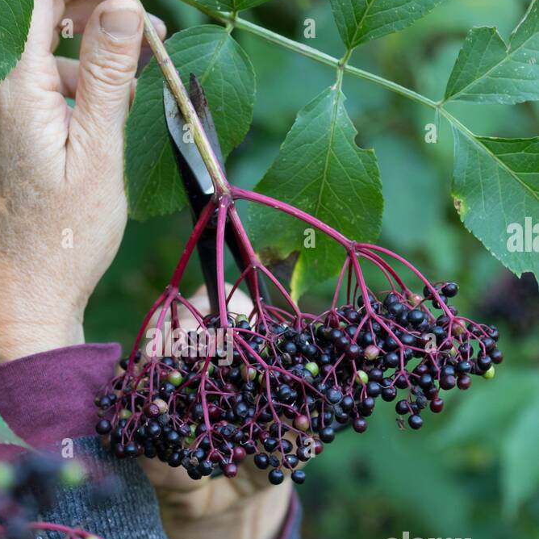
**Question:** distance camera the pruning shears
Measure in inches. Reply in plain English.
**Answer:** Its depth is about 30.1 inches.

